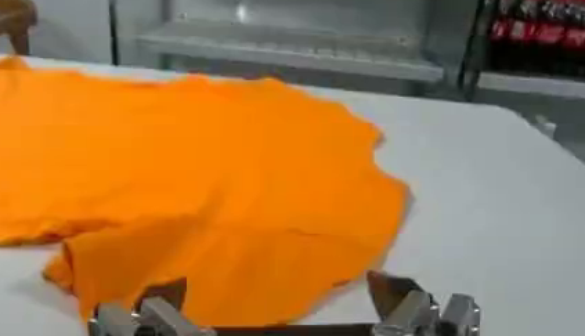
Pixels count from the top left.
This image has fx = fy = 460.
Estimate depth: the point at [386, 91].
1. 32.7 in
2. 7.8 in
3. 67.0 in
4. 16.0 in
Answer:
3. 67.0 in
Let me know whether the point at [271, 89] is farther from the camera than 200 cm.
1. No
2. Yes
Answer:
1. No
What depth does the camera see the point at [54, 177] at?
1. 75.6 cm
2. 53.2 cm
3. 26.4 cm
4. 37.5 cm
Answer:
4. 37.5 cm
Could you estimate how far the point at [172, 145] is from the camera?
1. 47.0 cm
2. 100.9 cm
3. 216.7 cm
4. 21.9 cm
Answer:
1. 47.0 cm
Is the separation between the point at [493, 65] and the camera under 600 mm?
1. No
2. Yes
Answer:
1. No
